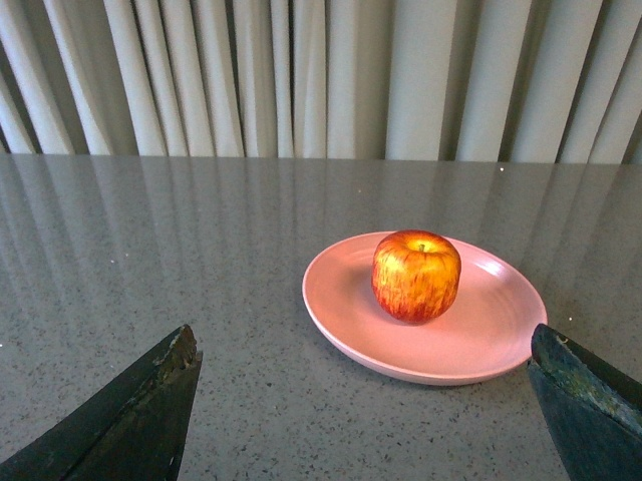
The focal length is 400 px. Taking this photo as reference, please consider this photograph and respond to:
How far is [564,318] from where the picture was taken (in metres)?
0.348

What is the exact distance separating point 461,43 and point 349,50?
0.183 m

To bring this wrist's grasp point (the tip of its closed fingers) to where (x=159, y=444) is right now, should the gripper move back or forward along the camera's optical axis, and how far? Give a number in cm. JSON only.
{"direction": "back", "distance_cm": 2.1}

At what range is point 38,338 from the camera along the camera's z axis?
0.313 m

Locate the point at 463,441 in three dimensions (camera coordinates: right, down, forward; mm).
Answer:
(87, 119, 242)

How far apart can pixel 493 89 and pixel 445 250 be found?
1.521 feet

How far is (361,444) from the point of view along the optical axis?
239 mm

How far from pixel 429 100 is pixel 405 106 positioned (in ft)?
0.130

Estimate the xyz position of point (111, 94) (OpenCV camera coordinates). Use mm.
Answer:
(-358, -260, 680)

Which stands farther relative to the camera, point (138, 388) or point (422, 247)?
point (422, 247)

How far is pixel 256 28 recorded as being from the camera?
0.599 metres

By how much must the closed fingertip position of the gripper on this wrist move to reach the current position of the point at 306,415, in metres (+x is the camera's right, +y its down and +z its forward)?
(-0.018, 0.087, 0.154)

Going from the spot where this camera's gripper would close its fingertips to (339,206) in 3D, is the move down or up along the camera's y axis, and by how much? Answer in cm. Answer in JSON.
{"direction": "up", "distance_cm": 7.4}

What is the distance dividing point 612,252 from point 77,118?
0.838m

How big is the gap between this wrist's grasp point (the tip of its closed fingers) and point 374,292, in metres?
0.232

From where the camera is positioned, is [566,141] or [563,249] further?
[566,141]

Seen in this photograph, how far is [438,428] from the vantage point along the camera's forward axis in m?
0.249

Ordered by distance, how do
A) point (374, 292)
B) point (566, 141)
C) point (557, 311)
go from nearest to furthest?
point (374, 292)
point (557, 311)
point (566, 141)

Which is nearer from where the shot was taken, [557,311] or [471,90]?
[557,311]

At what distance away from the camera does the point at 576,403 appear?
82 mm

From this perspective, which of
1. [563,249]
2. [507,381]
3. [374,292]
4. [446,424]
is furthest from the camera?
[563,249]

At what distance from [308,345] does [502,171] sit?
0.532 m

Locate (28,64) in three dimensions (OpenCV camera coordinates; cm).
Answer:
(-46.7, -29.0, 63.4)

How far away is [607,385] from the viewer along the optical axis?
0.246ft

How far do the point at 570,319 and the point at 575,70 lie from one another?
476 millimetres

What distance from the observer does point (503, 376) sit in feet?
0.941

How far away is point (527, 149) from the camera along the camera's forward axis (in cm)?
70.7
